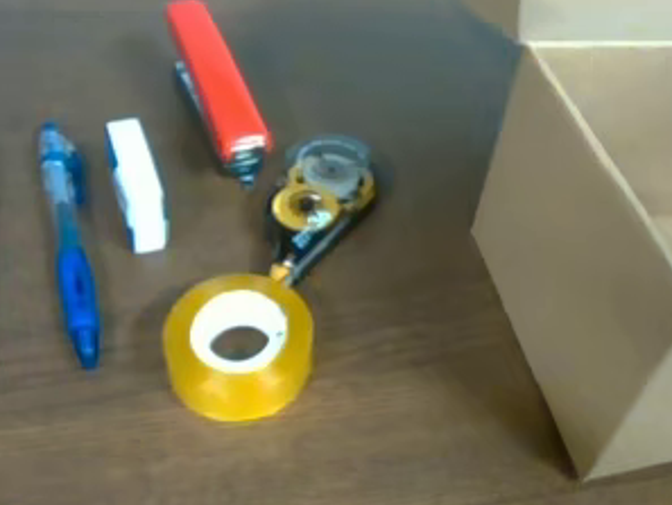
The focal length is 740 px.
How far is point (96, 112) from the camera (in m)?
0.366
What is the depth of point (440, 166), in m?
0.380
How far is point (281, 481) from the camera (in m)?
0.255
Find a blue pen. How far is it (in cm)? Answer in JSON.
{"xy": [59, 159], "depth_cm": 32.5}
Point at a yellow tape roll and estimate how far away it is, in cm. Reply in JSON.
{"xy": [236, 388], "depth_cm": 25.7}
